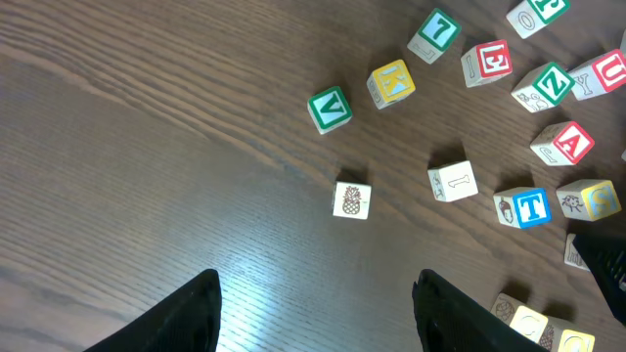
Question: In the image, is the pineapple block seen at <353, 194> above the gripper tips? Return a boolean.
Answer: True.

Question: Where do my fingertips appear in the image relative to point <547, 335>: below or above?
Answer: The fingertips appear above point <547, 335> in the image.

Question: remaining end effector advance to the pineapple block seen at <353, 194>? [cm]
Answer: 17.0cm.

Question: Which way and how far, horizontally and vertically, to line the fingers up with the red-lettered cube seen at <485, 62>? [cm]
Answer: Correction is 15.1cm right and 4.0cm up.

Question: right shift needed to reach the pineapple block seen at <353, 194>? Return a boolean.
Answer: true

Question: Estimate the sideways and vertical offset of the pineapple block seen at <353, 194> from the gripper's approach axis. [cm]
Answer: Go 3.4cm right and 6.3cm down.

